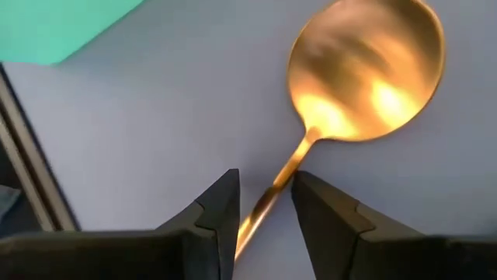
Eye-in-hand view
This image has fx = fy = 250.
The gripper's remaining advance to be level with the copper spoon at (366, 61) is 0.006 metres.
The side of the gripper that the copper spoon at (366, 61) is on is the right.
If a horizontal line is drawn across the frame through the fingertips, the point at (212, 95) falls above it.
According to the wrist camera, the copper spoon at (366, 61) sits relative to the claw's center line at 0.050 metres up.
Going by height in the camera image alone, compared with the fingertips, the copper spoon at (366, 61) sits higher.
